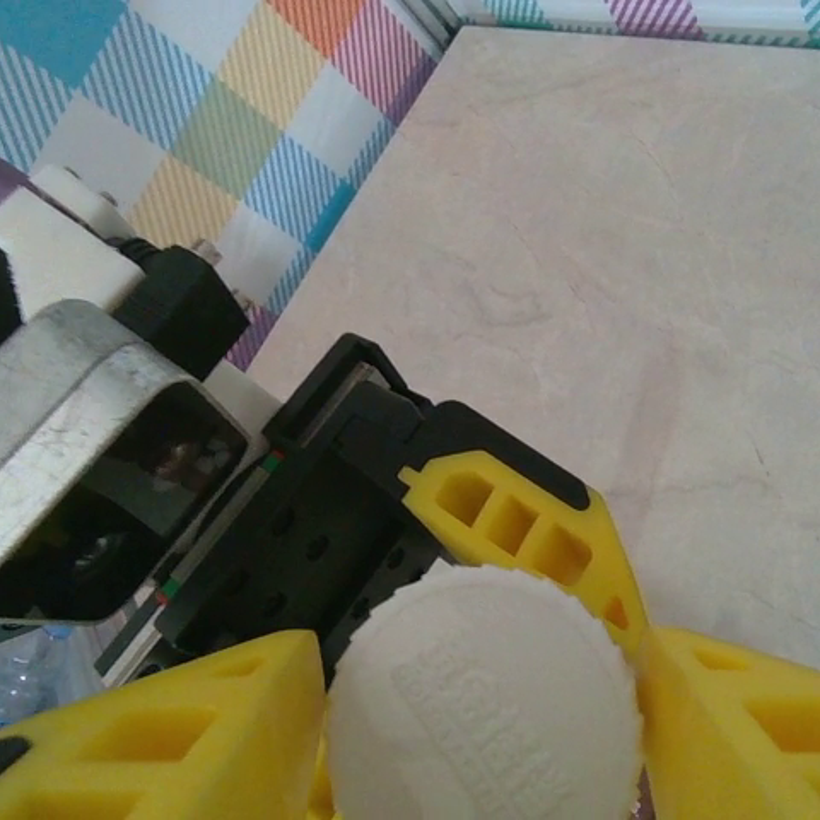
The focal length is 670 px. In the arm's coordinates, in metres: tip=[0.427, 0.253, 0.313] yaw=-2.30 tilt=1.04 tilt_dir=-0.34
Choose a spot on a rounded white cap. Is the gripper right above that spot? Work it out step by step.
Rounded white cap: at (484, 704)
Going straight down, the gripper lands at: (474, 665)
Gap right in the image ≈ 0.005 m
Gap up in the image ≈ -0.005 m
Image right, in the arm's axes = (cos(yaw), sin(yaw)) = (cos(-2.30), sin(-2.30)) = (-0.666, -0.746)
Image up, in the arm's axes = (-sin(yaw), cos(yaw)) = (0.746, -0.666)
Move = gap right × image right + gap up × image up = 0.005 × (-0.666, -0.746) + (-0.005) × (0.746, -0.666) = (-0.007, 0.000) m
Goal = tip + move = (0.427, 0.253) + (-0.007, 0.000) = (0.420, 0.253) m
Distance to move = √((-0.007)² + 0.000²) = 0.007 m
Lined up (within 0.02 m)? 0.007 < 0.02, so yes
